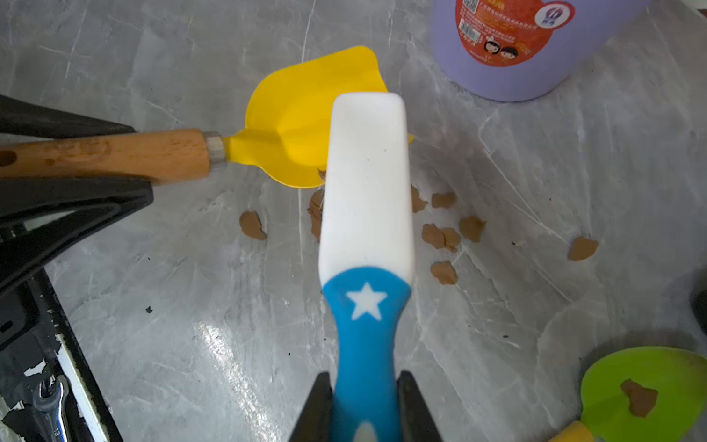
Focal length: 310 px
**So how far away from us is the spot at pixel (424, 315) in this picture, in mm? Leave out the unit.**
283

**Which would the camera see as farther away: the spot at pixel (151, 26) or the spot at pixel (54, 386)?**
spot at pixel (151, 26)

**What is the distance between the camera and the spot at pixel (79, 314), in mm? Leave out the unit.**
295

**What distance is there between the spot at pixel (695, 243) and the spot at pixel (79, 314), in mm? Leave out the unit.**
574

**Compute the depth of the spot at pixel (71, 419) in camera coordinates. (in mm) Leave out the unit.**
277

